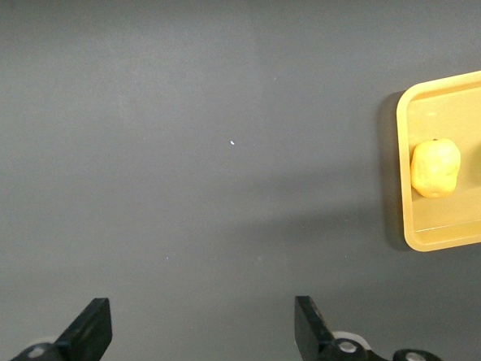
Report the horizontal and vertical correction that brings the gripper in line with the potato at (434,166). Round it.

Right: 31 cm, up: 8 cm.

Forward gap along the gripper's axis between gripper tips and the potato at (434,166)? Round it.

30 cm.

